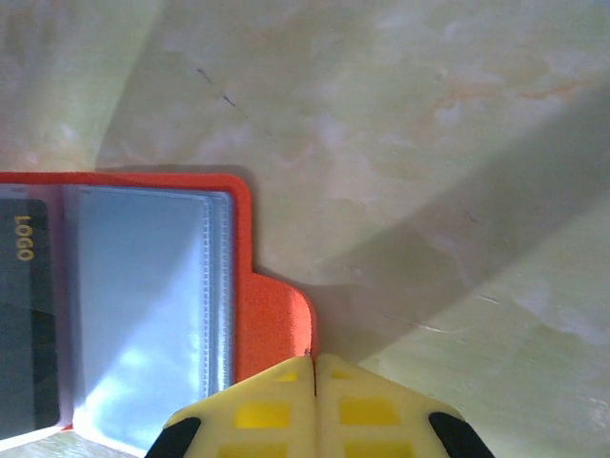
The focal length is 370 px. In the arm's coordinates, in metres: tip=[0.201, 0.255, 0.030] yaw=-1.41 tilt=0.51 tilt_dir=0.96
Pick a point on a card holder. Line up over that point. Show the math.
Card holder: at (164, 312)
Where the gripper would land: (338, 345)
Gap right in the image ≈ -0.056 m
Gap up in the image ≈ 0.009 m
Image right, in the arm's axes = (cos(yaw), sin(yaw)) = (cos(-1.41), sin(-1.41)) = (0.160, -0.987)
Image up, in the arm's axes = (-sin(yaw), cos(yaw)) = (0.987, 0.160)
Move = gap right * image right + gap up * image up = -0.056 * (0.160, -0.987) + 0.009 * (0.987, 0.160) = (0.000, 0.057) m
Goal = tip + move = (0.201, 0.255) + (0.000, 0.057) = (0.201, 0.312) m
Length of the move = sqrt(0.000^2 + 0.057^2) = 0.057 m
Lined up already (within 0.02 m)? 0.057 >= 0.02, so no
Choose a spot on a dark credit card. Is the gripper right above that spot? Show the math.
Dark credit card: at (29, 352)
Where the gripper would land: (338, 345)
Gap right in the image ≈ -0.105 m
Gap up in the image ≈ -0.006 m
Image right, in the arm's axes = (cos(yaw), sin(yaw)) = (cos(-1.41), sin(-1.41)) = (0.160, -0.987)
Image up, in the arm's axes = (-sin(yaw), cos(yaw)) = (0.987, 0.160)
Move = gap right * image right + gap up * image up = -0.105 * (0.160, -0.987) + (-0.006) * (0.987, 0.160) = (-0.023, 0.103) m
Goal = tip + move = (0.201, 0.255) + (-0.023, 0.103) = (0.178, 0.358) m
Length of the move = sqrt((-0.023)^2 + 0.103^2) = 0.106 m
Lined up (within 0.02 m)? 0.106 >= 0.02, so no
